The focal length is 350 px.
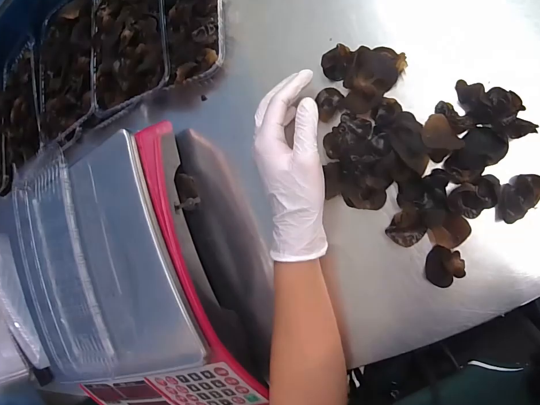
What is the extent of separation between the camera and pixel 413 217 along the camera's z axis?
30.6cm

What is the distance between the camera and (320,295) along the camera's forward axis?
0.31m

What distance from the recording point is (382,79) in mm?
308

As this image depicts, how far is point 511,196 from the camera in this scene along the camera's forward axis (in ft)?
0.90

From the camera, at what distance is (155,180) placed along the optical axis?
33.4 centimetres

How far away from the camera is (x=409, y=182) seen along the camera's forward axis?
29.9cm

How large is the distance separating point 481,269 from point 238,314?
0.25 meters

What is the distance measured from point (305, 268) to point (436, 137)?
16.5 centimetres

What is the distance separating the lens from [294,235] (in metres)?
0.30

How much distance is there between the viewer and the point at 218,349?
30.8cm

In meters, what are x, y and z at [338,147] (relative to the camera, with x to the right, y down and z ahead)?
(0.063, -0.050, 0.317)

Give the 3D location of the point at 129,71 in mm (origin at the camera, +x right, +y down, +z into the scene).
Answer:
(-175, -141, 374)

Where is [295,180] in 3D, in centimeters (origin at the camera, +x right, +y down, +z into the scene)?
(2.1, -1.8, 28.7)

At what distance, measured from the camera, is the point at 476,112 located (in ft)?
0.91
